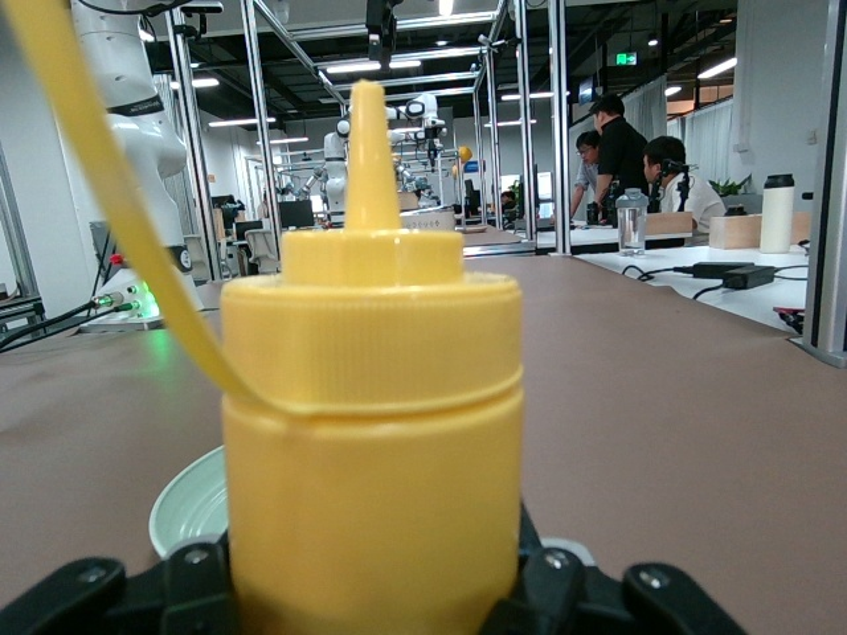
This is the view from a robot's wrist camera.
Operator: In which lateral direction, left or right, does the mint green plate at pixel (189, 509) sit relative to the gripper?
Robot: Pretty sure it's left.
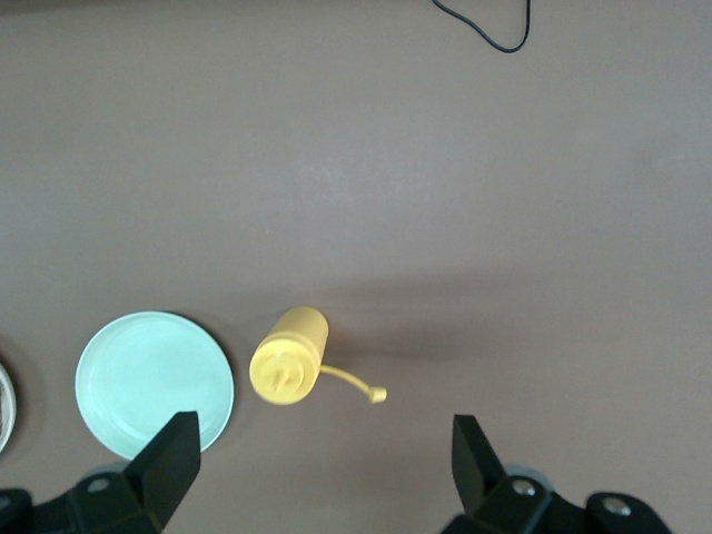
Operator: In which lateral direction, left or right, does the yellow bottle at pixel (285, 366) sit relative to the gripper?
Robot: Pretty sure it's left.
